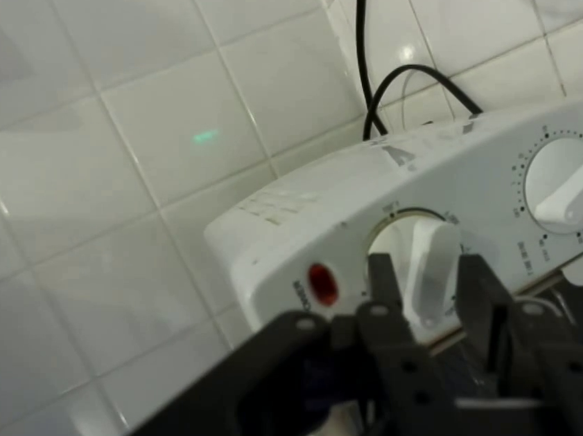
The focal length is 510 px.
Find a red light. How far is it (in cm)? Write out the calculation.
Location: (323, 285)
Edge pixels: (314, 264), (332, 304)
Apparent size = sqrt((332 - 314)^2 + (304 - 264)^2) = 44 px
True size ≈ 1.6 cm
Depth = focal length * true size / apparent size = 510 * 1.6 / 44 = 18.5 cm
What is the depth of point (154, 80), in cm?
46.1
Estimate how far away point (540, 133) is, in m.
0.20
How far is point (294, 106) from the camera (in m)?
0.50
